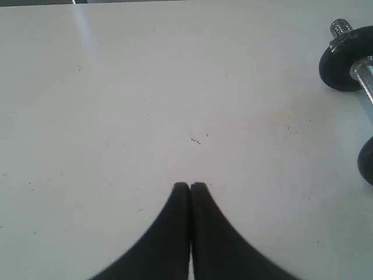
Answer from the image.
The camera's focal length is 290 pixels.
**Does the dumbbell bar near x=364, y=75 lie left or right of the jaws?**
My answer: right.

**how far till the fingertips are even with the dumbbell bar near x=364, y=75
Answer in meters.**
0.223 m more.

